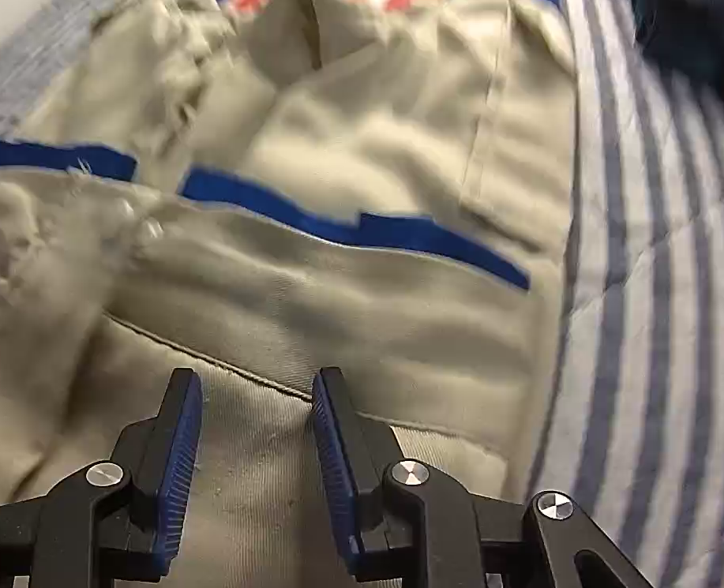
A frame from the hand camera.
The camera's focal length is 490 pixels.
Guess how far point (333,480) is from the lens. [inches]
3.5 inches.
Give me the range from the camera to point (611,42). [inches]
9.7 inches.
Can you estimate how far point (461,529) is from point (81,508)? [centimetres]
5.9 centimetres.
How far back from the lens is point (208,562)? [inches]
4.2 inches.
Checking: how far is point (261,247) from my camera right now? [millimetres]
139 millimetres.
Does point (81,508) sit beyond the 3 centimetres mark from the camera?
Yes.
